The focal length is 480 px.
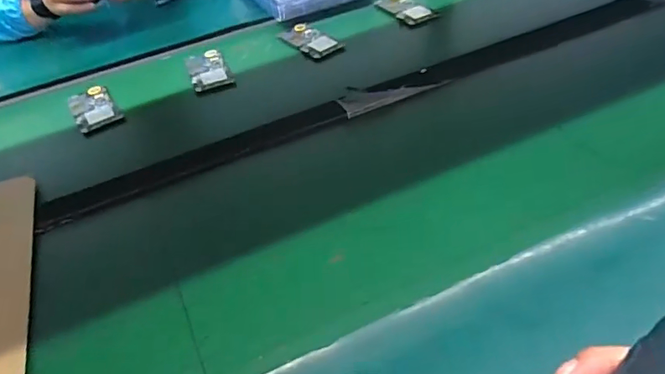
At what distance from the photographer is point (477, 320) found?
0.430 metres

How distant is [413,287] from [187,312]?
23.0 cm

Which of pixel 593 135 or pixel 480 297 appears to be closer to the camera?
pixel 480 297

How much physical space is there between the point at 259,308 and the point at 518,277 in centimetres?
24.5

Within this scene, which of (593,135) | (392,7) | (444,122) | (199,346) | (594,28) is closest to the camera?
(199,346)

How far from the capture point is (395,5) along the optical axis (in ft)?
2.992

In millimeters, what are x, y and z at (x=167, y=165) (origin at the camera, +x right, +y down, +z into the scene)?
(-219, -28, 621)

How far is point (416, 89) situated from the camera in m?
0.715

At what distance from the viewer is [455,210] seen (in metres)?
0.550

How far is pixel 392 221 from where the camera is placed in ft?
1.782

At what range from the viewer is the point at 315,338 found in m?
0.460

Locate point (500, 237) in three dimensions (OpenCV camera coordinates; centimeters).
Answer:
(17.6, 5.4, 52.6)

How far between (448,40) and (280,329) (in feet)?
2.620

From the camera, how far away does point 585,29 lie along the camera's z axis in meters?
0.807

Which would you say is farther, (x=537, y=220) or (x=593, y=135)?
(x=593, y=135)

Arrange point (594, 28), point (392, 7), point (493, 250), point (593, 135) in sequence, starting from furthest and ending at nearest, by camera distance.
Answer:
point (392, 7), point (594, 28), point (593, 135), point (493, 250)

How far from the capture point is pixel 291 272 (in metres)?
0.501

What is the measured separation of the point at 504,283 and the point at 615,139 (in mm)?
263

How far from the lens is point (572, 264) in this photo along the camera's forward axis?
18.82 inches

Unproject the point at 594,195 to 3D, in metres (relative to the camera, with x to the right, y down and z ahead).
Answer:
(0.273, 0.009, 0.529)

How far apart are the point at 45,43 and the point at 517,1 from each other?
94.8cm

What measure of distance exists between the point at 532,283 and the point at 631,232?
0.439 ft
